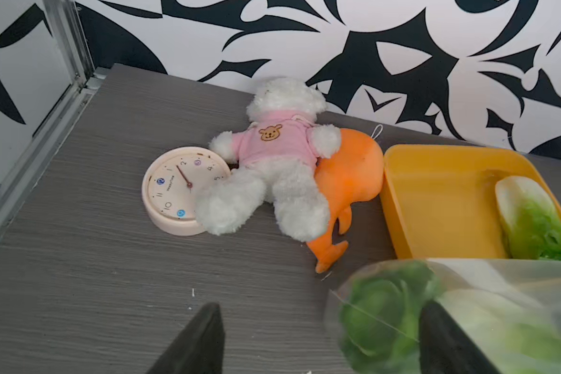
Q1. From the camera's view, the small clock seen at (x=184, y=170) is on which side of the orange plush toy seen at (x=350, y=173): right or left?
A1. left

Q2. A vertical line sweeps across the photo from right to left. Which does it reach last, the orange plush toy seen at (x=350, y=173) or the small clock seen at (x=184, y=170)?
A2. the small clock

